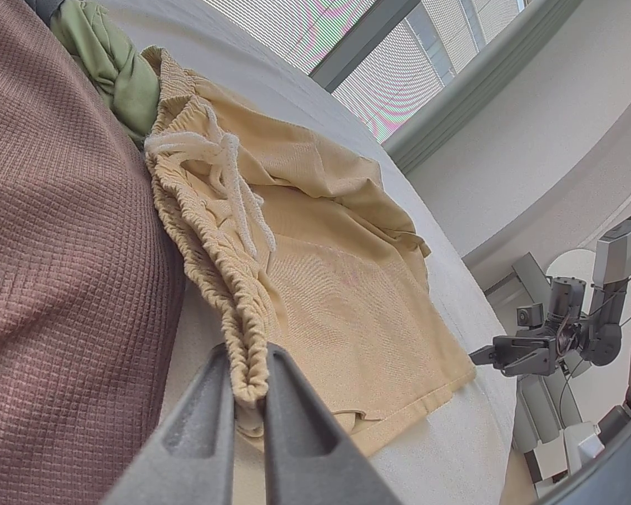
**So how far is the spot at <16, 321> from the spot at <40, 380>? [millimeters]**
~18 mm

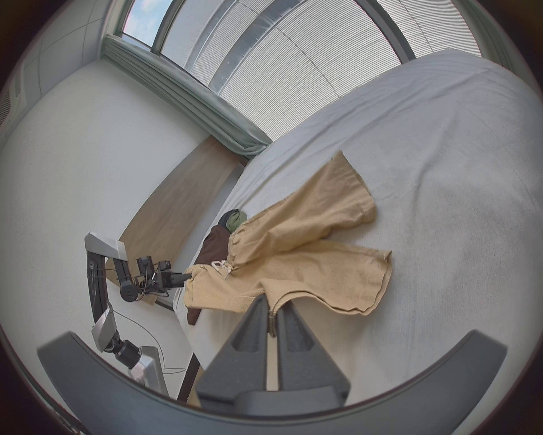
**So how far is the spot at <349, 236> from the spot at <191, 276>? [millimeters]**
~418 mm

